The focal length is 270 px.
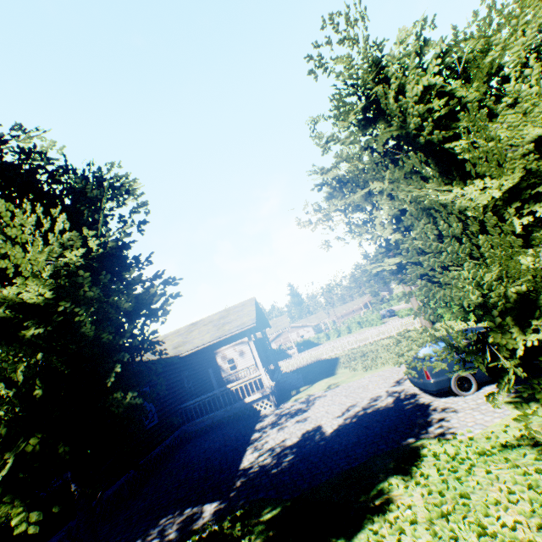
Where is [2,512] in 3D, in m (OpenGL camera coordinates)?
(-2.39, -2.16, -2.42)

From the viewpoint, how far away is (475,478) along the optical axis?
4508 mm

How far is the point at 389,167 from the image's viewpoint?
4.18 meters

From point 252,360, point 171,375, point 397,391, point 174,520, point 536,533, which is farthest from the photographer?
point 252,360

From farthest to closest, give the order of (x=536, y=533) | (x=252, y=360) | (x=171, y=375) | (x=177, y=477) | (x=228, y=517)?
1. (x=252, y=360)
2. (x=171, y=375)
3. (x=177, y=477)
4. (x=228, y=517)
5. (x=536, y=533)

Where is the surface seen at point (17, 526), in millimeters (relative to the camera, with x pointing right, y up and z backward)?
(-2250, -2265, -2404)

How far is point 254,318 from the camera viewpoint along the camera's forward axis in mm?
14953

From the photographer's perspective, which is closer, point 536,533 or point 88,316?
point 88,316

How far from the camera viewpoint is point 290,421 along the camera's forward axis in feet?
35.6

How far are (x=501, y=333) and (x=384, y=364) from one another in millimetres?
14030

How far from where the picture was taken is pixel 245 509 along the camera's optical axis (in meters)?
5.79

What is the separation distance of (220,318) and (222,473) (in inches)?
416

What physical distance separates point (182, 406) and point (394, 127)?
1511 cm

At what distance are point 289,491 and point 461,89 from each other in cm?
795

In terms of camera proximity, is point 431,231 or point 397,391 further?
point 397,391

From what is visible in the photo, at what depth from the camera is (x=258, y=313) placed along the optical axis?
2230 cm

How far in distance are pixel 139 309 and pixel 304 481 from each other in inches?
222

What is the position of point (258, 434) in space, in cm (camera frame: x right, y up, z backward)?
(-48, -636, -1058)

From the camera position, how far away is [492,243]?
108 inches

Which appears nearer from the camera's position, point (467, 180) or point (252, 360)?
point (467, 180)

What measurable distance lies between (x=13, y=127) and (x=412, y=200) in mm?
5766

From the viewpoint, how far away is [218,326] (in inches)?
638

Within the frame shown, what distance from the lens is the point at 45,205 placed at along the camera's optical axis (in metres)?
4.46
